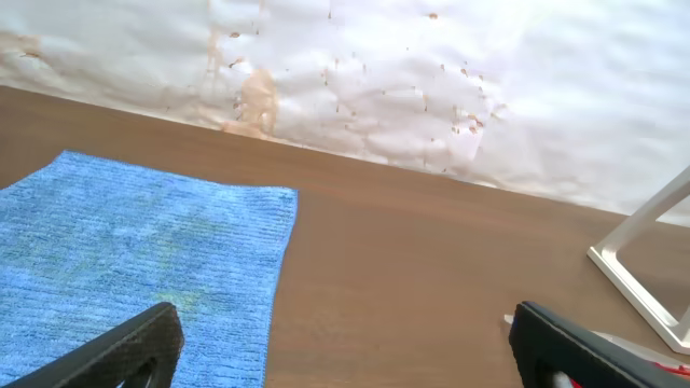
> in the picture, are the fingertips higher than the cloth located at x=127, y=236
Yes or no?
No.
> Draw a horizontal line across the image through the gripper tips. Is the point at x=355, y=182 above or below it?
The point at x=355, y=182 appears above the gripper tips in the image.
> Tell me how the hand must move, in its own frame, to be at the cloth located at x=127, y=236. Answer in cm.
The gripper should go 21.7 cm to the left, 11.2 cm down and 19.9 cm forward.
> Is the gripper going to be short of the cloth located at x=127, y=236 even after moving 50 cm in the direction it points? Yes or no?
no
